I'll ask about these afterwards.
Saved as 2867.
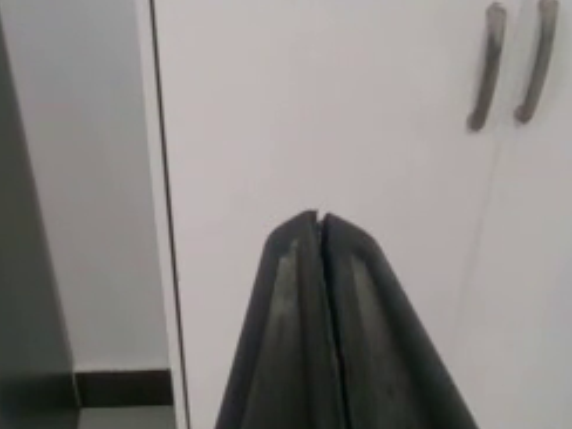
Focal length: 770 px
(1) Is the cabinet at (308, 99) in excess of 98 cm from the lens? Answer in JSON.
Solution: {"estimate": false}
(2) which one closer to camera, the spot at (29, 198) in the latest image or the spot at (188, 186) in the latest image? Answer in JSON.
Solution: {"estimate": "spot at (188, 186) in the latest image"}
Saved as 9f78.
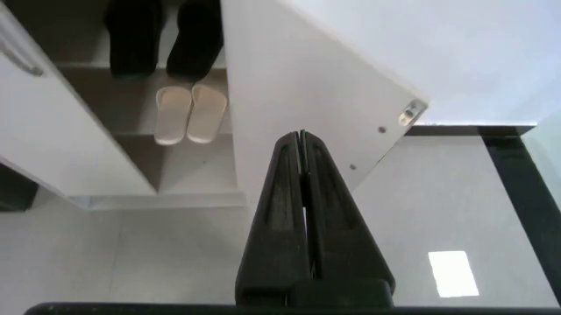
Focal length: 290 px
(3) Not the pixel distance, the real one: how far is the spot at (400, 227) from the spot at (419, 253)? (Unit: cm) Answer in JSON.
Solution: {"estimate_cm": 10.2}
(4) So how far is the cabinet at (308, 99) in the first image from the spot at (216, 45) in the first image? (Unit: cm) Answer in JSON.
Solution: {"estimate_cm": 7.5}
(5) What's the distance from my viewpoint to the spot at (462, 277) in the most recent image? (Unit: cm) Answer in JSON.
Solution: {"estimate_cm": 95.7}
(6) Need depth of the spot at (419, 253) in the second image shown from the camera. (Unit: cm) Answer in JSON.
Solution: {"estimate_cm": 97.7}
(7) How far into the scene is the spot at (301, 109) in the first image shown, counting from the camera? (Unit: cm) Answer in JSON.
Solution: {"estimate_cm": 56.6}
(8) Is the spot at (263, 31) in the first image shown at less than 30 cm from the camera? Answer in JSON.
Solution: {"estimate": false}
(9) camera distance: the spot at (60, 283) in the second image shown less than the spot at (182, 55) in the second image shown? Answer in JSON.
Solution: {"estimate": false}
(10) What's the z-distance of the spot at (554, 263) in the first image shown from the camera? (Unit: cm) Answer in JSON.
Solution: {"estimate_cm": 67.0}
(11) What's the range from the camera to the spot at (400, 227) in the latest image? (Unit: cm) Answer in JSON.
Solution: {"estimate_cm": 100.7}
